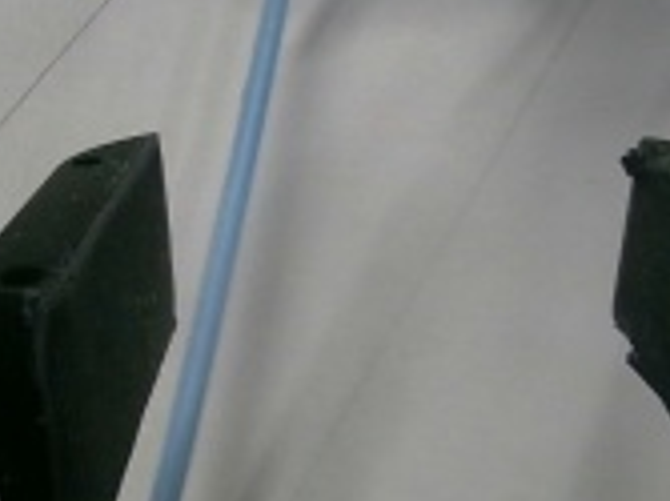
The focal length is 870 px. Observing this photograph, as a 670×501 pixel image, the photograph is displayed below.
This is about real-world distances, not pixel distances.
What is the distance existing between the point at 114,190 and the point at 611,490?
11.2 cm

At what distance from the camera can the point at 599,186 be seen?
0.609ft

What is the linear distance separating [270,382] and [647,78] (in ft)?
0.360

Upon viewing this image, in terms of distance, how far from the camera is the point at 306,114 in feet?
0.616

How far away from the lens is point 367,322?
170 millimetres

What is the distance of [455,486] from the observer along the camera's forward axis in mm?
159

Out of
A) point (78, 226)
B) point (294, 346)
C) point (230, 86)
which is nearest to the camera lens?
point (78, 226)

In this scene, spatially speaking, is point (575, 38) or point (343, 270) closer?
point (343, 270)

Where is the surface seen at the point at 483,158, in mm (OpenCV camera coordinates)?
(32, -20, 186)

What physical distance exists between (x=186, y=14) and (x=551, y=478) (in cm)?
12.5

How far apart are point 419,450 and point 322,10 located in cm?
10.1

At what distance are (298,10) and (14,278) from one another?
132 mm

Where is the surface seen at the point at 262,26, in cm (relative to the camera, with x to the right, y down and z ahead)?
(-1.6, -5.0, 19.6)

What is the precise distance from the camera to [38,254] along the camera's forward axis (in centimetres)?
8.3

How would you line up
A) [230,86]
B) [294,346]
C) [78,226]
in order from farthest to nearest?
[230,86]
[294,346]
[78,226]

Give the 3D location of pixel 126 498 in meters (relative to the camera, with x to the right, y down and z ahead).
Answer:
(-0.037, 0.045, 0.154)

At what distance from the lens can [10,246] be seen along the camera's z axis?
3.36 inches

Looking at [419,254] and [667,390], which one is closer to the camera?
[667,390]

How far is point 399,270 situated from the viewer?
17.5 centimetres

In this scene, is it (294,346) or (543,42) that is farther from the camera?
(543,42)

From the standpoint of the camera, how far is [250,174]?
181 millimetres

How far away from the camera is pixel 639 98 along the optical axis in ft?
0.641
